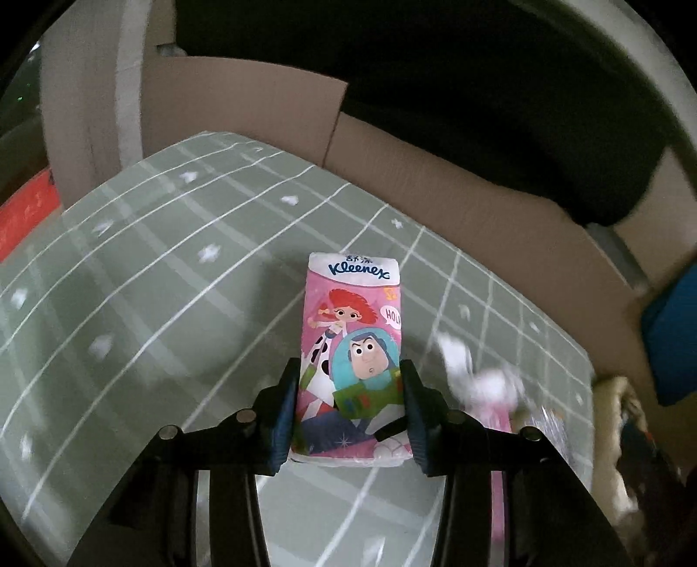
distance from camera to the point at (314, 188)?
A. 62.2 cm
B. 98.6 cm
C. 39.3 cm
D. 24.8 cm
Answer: D
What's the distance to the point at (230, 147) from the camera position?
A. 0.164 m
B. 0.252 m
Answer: B
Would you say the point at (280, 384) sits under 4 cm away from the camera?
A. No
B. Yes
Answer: A
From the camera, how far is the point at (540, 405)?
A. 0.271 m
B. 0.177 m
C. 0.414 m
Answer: B
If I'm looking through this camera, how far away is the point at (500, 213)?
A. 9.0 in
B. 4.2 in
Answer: A
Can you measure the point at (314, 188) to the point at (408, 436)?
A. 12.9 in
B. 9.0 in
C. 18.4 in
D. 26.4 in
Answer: B
